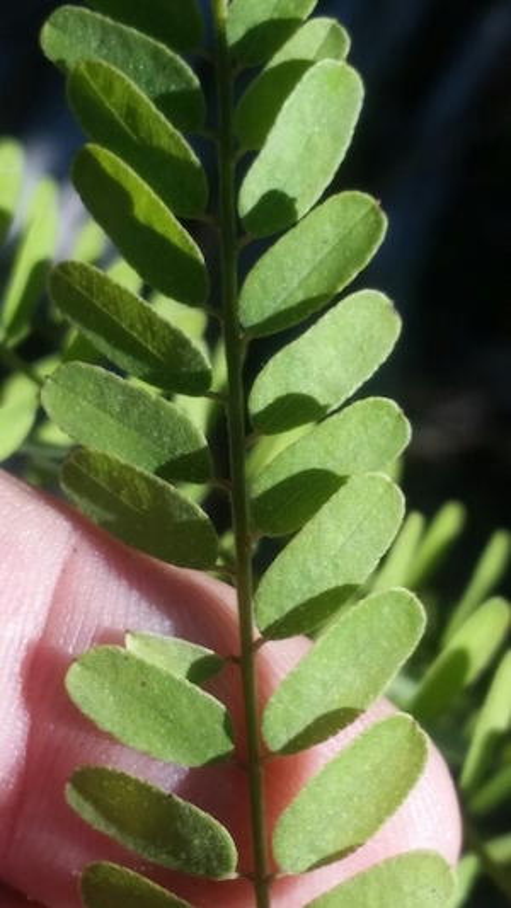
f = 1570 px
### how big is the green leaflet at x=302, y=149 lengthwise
1.1 centimeters

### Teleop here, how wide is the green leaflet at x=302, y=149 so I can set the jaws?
0.5 centimeters

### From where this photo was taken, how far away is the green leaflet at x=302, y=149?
9.3 centimeters

